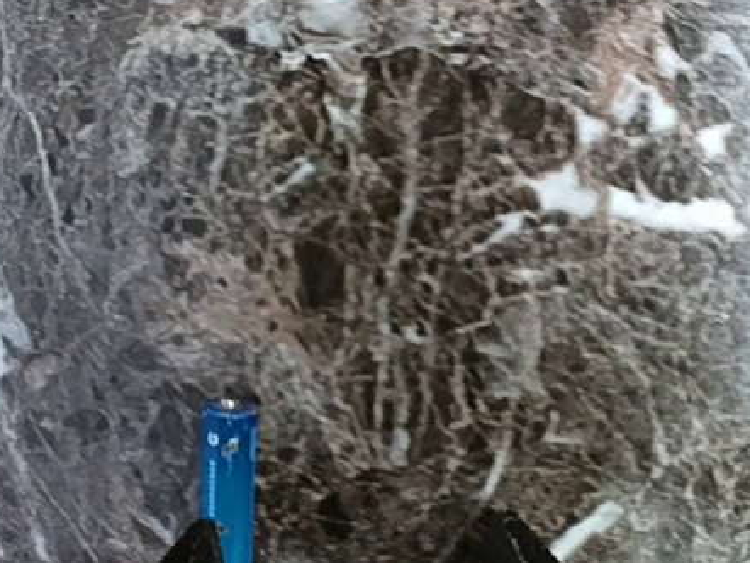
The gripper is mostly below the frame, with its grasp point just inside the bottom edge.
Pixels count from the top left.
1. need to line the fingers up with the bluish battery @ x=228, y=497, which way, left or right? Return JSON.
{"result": "left"}
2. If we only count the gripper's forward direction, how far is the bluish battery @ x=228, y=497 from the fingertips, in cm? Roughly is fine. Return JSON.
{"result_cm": 1}
